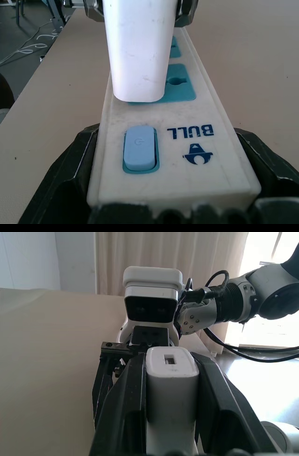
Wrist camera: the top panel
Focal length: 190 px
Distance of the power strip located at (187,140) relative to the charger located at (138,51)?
3.9 cm.
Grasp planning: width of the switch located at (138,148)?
1.2 cm.
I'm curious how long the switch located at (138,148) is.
1.8 cm.
